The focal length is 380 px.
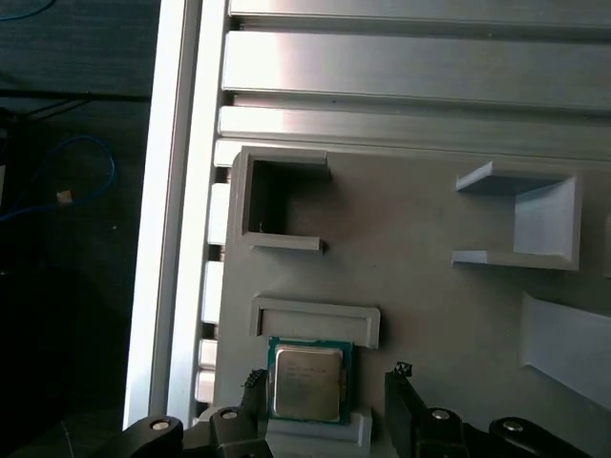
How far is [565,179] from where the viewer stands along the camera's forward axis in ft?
0.453

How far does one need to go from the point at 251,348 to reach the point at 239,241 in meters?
0.064

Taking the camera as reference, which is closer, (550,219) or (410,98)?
(550,219)

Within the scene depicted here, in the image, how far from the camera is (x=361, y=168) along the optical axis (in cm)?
18.0

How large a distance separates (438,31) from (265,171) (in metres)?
0.114

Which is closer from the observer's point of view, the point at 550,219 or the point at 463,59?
the point at 550,219

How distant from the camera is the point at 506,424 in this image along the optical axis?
0.353ft

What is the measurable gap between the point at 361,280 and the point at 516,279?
71mm

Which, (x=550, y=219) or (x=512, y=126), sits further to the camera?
(x=512, y=126)

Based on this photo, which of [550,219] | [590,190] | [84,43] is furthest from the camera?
[84,43]

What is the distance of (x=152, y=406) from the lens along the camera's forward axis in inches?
7.58

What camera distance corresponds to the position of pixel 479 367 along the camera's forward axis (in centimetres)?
17.3

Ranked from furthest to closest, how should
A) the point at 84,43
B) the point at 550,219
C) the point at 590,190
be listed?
the point at 84,43 → the point at 590,190 → the point at 550,219

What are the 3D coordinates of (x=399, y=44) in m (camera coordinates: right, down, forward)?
(0.047, -0.094, 0.186)

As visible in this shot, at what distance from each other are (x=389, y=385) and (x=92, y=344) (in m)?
1.161

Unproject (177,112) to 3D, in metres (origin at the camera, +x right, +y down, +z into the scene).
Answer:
(-0.066, -0.063, 0.195)

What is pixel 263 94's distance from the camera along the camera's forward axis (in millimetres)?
193

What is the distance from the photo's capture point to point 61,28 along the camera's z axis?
3.680 ft

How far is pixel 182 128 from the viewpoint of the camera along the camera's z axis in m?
0.196

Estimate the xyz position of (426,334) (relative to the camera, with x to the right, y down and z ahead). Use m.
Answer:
(0.057, 0.047, 0.175)

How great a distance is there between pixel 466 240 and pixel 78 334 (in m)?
1.195

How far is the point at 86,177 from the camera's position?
1.095 metres

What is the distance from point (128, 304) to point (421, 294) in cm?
106.6
